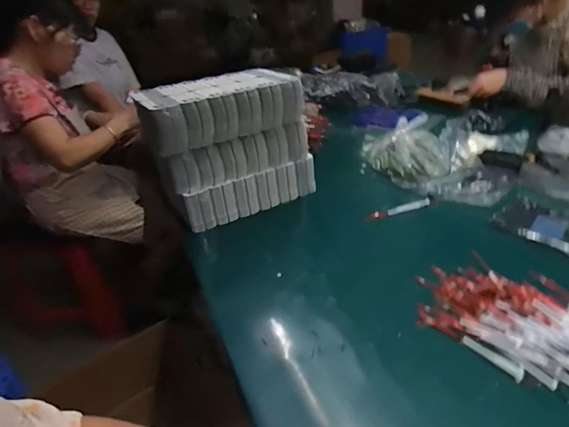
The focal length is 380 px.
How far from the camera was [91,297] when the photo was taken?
4.654 feet

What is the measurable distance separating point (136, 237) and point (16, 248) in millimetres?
407

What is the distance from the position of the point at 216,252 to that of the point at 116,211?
0.59 m

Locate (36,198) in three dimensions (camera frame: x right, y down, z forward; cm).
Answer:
(-70.4, -4.3, 110.7)

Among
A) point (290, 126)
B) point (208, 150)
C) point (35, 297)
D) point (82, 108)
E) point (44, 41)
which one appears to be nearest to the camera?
point (208, 150)

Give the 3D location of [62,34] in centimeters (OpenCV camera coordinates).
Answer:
(-59.7, -48.3, 104.7)

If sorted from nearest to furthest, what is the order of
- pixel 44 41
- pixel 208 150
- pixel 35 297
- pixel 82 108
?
pixel 208 150 < pixel 44 41 < pixel 82 108 < pixel 35 297

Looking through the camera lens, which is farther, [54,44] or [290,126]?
[54,44]

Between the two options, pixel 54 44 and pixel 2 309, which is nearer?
pixel 54 44

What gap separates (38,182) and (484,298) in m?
1.17

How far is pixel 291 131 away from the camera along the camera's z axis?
2.677 feet

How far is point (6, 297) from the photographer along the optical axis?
1364mm

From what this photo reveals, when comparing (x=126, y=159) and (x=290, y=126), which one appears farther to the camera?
(x=126, y=159)

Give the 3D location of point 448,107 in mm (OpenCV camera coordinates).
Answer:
(573, -369, 1285)

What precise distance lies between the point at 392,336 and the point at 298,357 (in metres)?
0.13

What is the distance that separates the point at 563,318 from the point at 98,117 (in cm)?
133.5

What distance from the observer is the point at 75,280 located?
54.10 inches

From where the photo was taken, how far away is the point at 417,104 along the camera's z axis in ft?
4.45

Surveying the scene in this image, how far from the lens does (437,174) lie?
33.23 inches

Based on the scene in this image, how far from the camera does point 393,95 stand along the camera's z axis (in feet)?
4.61

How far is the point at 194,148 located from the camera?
70.5 centimetres

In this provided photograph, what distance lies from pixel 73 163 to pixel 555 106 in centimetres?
126.6

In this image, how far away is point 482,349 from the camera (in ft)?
1.52
